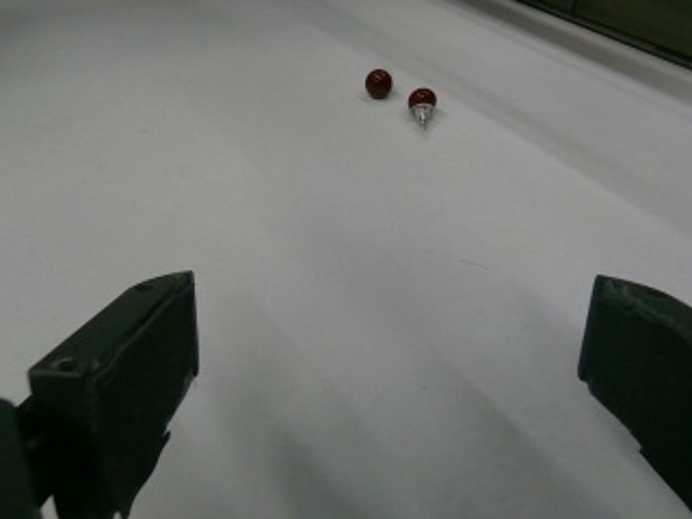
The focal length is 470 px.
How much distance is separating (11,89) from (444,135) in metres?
0.20

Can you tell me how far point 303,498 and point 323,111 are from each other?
14.8cm

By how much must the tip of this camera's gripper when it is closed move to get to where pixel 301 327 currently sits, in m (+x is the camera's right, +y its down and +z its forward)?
(-0.020, 0.011, 0.024)

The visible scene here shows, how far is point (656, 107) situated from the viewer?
0.19 m

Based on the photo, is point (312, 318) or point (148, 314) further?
point (312, 318)

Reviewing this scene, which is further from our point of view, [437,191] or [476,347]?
[437,191]

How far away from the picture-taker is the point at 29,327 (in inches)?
5.50

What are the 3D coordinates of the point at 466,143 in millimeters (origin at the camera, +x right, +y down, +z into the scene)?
(47, -45, 183)

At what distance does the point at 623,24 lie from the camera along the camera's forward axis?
0.22 metres

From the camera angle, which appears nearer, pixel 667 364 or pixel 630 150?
pixel 667 364

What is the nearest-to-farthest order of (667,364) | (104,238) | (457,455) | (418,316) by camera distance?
(667,364)
(457,455)
(418,316)
(104,238)

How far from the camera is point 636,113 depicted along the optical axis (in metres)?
0.19

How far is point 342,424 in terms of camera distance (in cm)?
11.9

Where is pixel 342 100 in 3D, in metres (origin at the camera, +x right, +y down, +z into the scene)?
(-0.001, -0.069, 0.202)

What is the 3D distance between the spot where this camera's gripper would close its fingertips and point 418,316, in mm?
30

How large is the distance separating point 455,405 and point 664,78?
182mm

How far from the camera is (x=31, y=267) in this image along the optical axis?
15.4cm

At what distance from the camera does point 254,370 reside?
0.423 ft

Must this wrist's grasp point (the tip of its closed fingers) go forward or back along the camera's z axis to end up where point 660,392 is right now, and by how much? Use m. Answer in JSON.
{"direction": "back", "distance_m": 0.042}

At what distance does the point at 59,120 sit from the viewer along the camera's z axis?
20.3 centimetres

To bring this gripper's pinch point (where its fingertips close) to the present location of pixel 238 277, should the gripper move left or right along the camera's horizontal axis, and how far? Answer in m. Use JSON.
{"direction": "left", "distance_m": 0.041}

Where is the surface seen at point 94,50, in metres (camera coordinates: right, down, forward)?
(-0.129, -0.107, 0.237)

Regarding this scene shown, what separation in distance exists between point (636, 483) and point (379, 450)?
0.196ft

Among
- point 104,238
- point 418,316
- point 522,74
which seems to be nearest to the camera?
point 418,316

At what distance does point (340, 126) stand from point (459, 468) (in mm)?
134

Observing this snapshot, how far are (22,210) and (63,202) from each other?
0.049ft

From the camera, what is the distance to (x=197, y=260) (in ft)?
0.50
